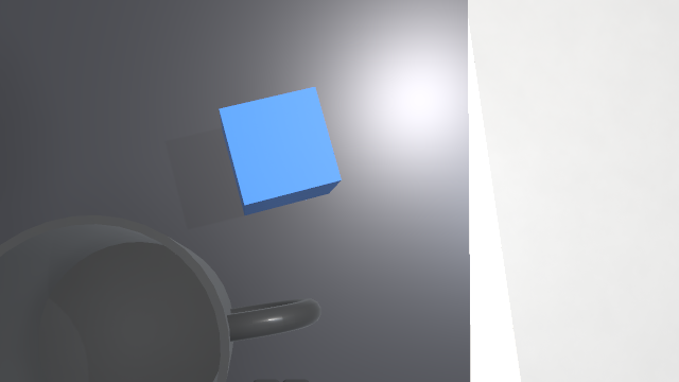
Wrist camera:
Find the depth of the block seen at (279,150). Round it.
Approximately 0.28 metres.
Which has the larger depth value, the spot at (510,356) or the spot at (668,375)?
The spot at (668,375), I'd say.
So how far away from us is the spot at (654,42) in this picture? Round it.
Somewhere near 1.11 metres.
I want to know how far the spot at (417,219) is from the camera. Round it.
It's about 0.33 metres away.
